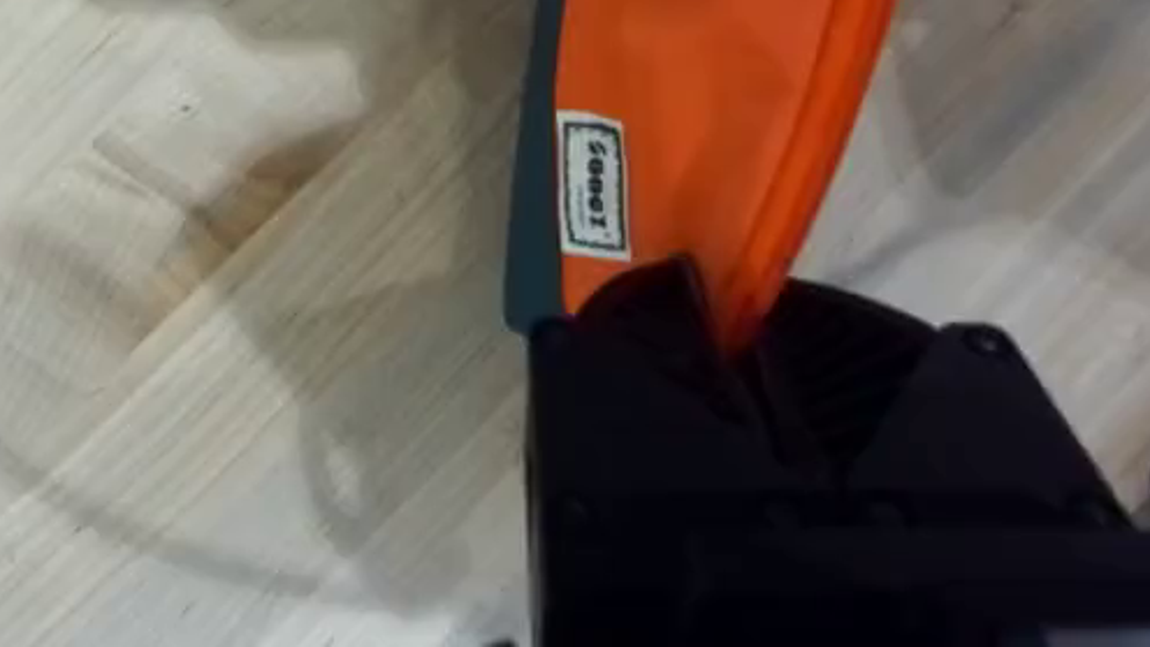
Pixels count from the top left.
The actual length of the small label is close to 1.3 inches.
The small label measures 0.7 inches across.
